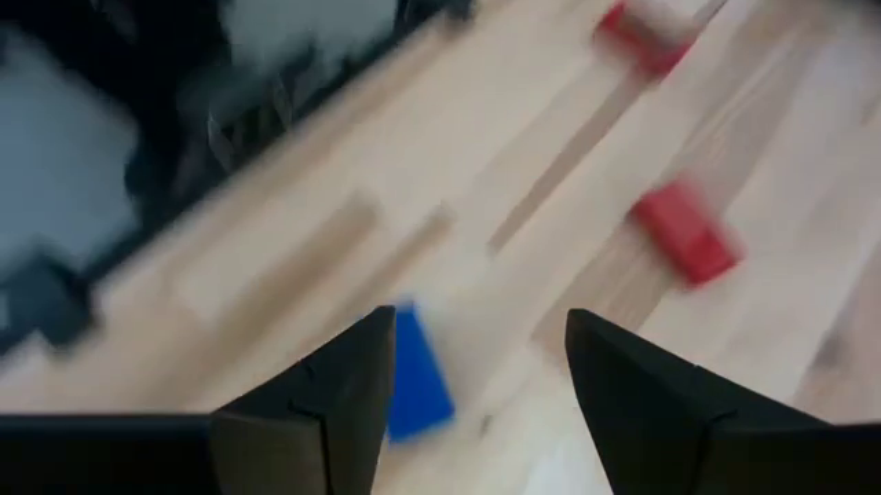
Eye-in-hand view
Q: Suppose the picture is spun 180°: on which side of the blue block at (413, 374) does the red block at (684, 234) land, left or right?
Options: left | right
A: left
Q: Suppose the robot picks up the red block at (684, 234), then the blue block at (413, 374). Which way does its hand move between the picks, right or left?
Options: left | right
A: left
